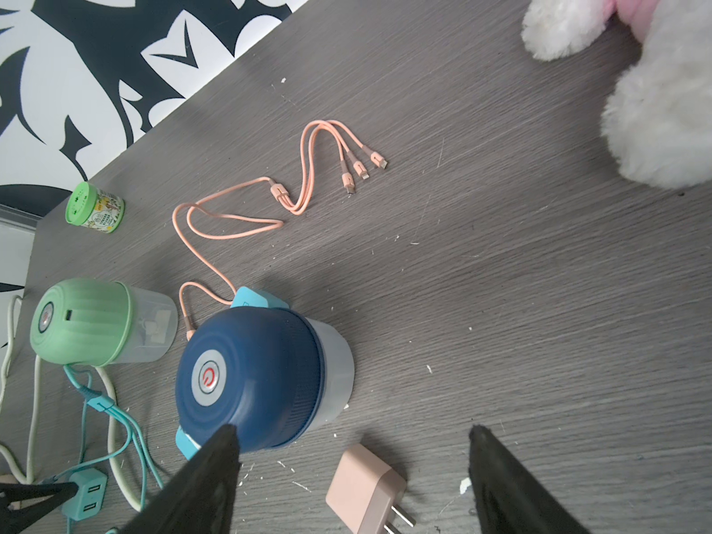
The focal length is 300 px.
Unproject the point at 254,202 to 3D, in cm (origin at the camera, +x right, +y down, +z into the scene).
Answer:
(-12.6, -7.4, 37.7)

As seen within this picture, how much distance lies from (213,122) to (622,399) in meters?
0.559

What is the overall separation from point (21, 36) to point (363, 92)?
51.1cm

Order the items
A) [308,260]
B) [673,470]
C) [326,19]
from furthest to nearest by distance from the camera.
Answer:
[326,19] → [308,260] → [673,470]

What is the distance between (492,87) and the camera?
258 mm

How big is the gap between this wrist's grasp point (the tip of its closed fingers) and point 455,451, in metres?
0.148

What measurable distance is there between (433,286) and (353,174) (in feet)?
0.466

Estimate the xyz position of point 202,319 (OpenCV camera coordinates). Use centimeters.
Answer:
(-18.7, 5.9, 37.1)

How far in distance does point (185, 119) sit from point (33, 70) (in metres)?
0.218

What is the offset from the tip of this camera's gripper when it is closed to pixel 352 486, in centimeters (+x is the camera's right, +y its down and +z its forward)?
(-0.6, 9.4, 11.6)

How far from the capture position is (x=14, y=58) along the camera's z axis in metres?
0.462

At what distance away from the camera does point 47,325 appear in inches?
12.01

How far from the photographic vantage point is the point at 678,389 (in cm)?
16.1

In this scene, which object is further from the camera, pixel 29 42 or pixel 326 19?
pixel 29 42

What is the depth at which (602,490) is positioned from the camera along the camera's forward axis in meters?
0.166

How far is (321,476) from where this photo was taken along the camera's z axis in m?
0.251

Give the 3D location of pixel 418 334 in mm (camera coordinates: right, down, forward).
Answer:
(50, 51, 239)

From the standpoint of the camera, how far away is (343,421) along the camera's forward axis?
0.253 meters

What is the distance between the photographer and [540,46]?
21.6 cm

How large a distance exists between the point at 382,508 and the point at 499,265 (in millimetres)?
177

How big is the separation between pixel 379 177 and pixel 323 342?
0.527ft

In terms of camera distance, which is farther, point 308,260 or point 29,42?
point 29,42

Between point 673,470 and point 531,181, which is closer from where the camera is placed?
point 673,470

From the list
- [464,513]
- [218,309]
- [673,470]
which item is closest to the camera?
[673,470]

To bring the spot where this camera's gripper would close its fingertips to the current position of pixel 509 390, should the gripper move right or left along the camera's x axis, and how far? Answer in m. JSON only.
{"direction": "right", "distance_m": 0.101}

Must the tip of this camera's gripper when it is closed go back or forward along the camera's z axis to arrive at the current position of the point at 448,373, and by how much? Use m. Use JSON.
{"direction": "forward", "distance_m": 0.126}

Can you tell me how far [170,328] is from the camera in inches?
14.60
